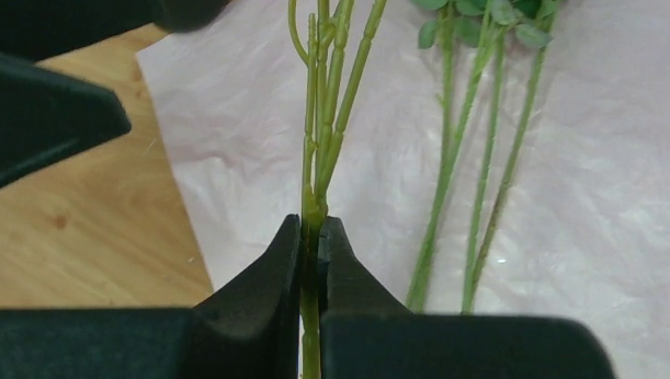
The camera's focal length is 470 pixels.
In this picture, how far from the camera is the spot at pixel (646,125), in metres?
It's roughly 0.337 m from the lens.
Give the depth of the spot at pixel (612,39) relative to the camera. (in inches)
Depth: 14.6 in.
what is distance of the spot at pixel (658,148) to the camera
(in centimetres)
It's 32.9 cm away.
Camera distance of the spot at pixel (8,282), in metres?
The camera is 0.418 m from the spot at pixel (8,282).
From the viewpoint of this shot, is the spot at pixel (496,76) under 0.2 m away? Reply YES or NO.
NO
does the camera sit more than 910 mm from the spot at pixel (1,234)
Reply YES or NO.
NO
